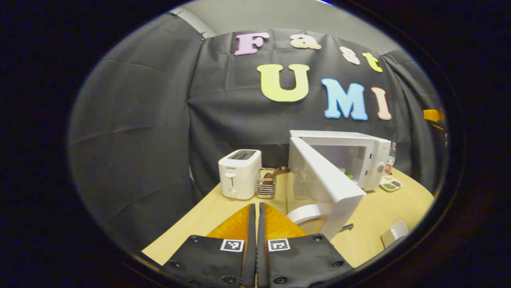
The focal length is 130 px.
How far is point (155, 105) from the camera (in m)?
0.505
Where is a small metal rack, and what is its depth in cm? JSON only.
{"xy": [265, 183], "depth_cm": 47.2}
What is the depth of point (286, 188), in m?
0.546
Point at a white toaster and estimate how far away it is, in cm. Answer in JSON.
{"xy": [240, 164], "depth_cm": 42.8}
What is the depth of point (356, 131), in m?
0.687
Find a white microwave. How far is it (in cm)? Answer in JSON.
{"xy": [327, 201], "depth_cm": 10.6}
